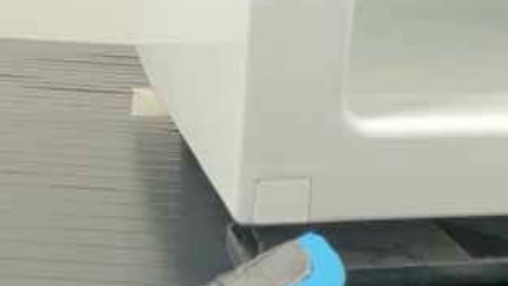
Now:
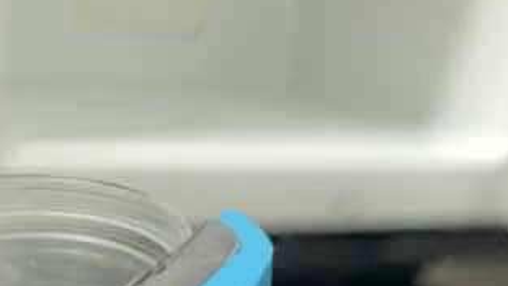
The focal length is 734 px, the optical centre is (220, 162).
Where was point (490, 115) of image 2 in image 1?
out of view
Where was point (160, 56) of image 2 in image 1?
out of view
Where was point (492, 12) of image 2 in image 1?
out of view
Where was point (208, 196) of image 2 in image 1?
out of view
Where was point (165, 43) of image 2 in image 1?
out of view
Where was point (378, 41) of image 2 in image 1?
out of view
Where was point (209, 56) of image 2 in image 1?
out of view
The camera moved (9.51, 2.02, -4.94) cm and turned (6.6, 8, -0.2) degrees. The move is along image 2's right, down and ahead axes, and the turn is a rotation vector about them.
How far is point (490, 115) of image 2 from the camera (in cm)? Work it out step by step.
In image 1: out of view, so can't triangulate
Estimated depth ≈ 40.1 cm
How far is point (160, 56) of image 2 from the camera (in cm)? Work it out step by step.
In image 1: out of view, so can't triangulate
Estimated depth ≈ 56.1 cm
